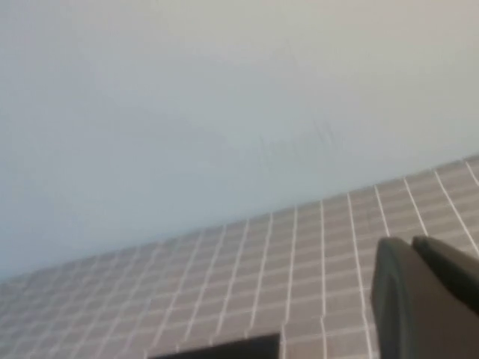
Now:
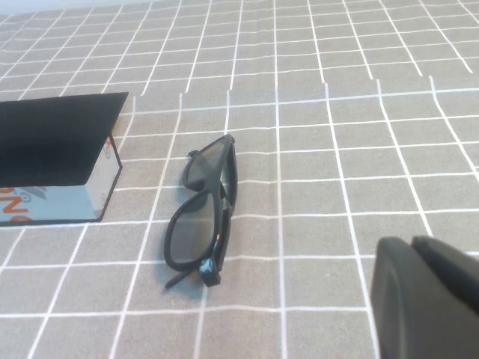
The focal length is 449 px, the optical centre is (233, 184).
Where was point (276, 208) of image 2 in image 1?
out of view
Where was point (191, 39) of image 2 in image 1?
[314, 247]
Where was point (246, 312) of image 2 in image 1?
out of view
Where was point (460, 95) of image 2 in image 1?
out of view
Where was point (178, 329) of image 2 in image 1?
out of view
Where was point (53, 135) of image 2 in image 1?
out of view
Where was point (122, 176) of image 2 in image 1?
out of view
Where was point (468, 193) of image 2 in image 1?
out of view
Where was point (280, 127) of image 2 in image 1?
hidden
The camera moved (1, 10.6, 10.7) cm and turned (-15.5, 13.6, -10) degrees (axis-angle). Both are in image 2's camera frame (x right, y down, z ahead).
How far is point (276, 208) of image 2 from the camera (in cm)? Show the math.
In image 1: out of view, so can't triangulate
Estimated depth ≈ 33.6 cm
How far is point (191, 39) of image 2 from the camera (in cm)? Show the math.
In image 1: (314, 247)
Lens distortion: small
Without the rotation = (314, 247) rotated by (15.5, -13.6, 10) degrees = (205, 128)
Shift in y = 128 − 39 = 89 px
Pixels from centre = 128 − 184 = -56 px
Depth = (focal length × move down − pixels from centre × move ahead) / shift = (449 × 10.6 − (-56) × 10.7) / 89 = (4759.4 − (-599.2)) / 89 = 5358.6 / 89 = 60.2 cm
